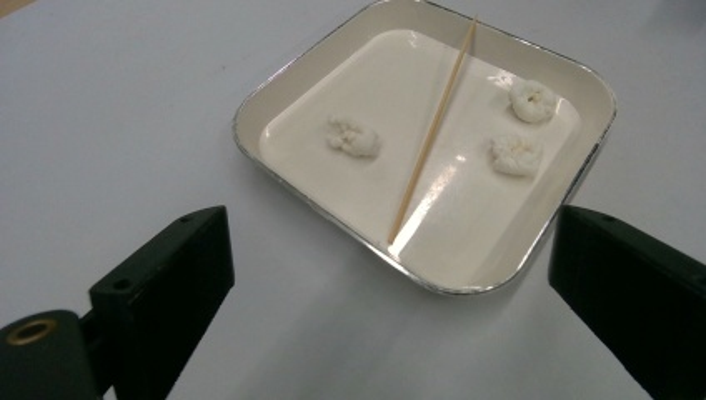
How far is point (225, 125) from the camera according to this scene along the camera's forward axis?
0.201m

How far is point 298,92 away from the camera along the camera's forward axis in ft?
0.674

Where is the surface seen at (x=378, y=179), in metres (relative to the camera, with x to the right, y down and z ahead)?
(0.012, -0.010, 0.177)

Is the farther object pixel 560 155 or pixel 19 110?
pixel 19 110

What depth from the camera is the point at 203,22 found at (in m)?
0.252

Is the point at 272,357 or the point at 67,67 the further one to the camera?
the point at 67,67

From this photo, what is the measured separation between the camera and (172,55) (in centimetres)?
23.5

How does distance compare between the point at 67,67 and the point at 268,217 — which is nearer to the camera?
the point at 268,217

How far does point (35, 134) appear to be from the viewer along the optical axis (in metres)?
0.203

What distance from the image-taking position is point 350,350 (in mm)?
139

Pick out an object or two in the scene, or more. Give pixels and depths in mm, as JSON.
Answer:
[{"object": "tray", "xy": [275, 92], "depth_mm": 194}]

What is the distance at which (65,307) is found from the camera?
0.496 ft

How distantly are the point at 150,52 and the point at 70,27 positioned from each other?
7.3 centimetres

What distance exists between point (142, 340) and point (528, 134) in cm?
18.9

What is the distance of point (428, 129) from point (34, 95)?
0.783 ft

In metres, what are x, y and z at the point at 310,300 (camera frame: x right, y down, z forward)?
(-0.018, 0.042, 0.150)

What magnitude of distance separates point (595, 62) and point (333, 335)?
219 millimetres

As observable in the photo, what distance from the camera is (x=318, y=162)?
0.183m
